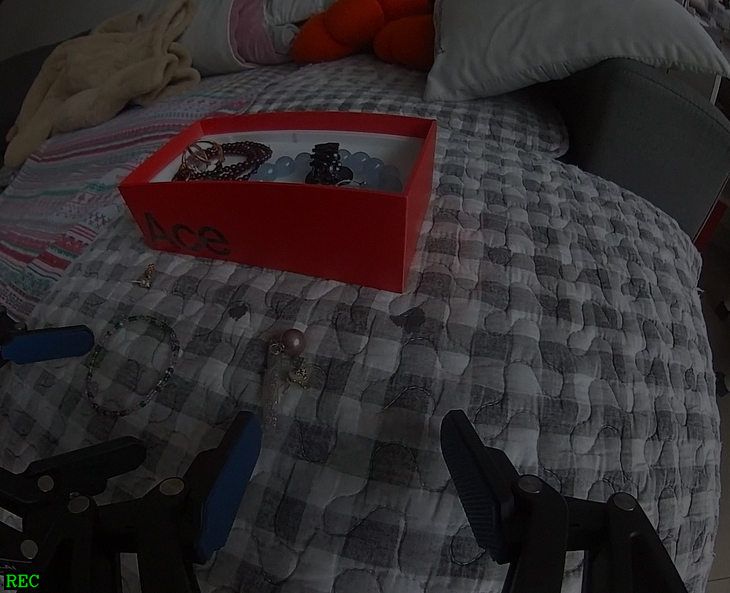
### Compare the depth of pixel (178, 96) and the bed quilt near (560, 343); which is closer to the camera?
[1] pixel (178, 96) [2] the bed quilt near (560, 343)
[2] the bed quilt near (560, 343)

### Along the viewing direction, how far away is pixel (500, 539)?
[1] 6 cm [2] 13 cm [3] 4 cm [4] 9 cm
[1] 6 cm

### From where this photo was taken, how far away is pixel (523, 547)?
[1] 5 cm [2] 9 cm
[1] 5 cm

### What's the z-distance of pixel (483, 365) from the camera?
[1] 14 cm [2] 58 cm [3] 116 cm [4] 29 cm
[1] 14 cm

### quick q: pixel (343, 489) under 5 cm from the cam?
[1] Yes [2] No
[2] No

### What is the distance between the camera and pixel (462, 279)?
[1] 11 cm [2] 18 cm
[2] 18 cm

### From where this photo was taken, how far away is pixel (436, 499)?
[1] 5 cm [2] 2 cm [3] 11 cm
[3] 11 cm

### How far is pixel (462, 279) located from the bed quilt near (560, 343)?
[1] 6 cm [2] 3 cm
[1] 6 cm

